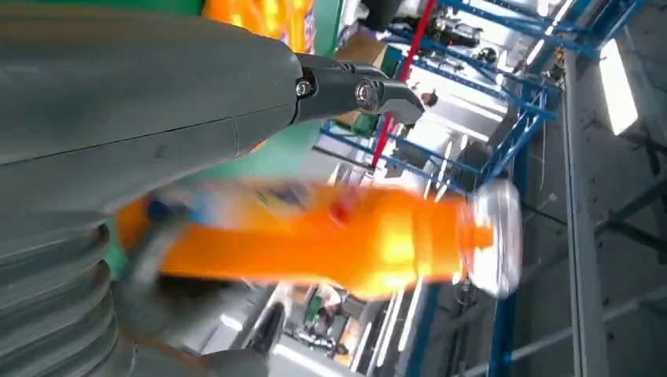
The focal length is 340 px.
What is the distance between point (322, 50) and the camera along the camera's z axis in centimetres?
91.0

